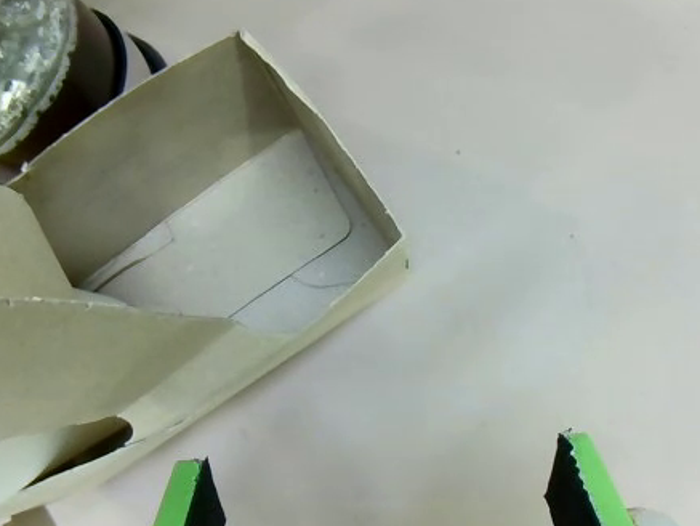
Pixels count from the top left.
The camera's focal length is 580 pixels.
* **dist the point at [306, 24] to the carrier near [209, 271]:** 12.6 cm
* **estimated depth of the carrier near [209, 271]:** 25.1 cm
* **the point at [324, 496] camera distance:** 23.0 cm
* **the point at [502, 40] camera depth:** 24.9 cm
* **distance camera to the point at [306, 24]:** 26.4 cm
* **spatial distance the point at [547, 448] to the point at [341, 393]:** 8.8 cm
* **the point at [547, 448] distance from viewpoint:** 22.0 cm
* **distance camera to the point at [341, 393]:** 23.6 cm
